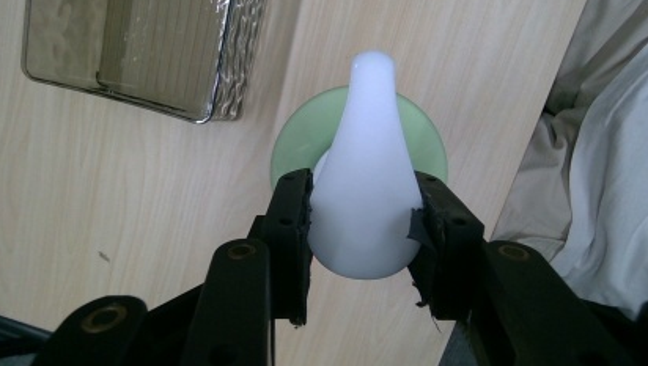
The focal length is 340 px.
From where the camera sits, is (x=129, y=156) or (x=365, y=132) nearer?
(x=365, y=132)

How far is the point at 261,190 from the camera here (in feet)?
1.138

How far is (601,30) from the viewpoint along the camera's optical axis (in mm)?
348

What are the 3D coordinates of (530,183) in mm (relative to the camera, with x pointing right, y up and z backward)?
(222, 0, -363)

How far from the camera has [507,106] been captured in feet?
1.025

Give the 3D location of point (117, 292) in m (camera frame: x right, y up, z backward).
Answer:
(-0.230, -0.123, -0.380)

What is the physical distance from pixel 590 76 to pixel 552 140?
7.7 centimetres

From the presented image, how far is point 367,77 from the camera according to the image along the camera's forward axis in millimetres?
94

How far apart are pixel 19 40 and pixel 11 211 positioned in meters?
0.181

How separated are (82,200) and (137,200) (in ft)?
0.204

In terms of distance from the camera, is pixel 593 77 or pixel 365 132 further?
pixel 593 77

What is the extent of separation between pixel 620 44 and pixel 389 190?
0.408 meters

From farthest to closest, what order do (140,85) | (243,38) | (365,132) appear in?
(140,85)
(243,38)
(365,132)

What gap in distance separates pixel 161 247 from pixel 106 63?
193 mm

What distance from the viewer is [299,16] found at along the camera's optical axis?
0.313 m

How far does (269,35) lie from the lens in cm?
31.8

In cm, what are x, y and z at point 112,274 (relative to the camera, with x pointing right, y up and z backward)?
(-23.4, -10.1, -37.7)

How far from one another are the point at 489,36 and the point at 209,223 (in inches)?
12.78

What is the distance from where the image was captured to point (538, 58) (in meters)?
0.303

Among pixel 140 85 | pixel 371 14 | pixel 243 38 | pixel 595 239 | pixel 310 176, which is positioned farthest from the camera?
pixel 595 239

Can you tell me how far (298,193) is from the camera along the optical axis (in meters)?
0.093

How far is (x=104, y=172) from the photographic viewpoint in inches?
14.05
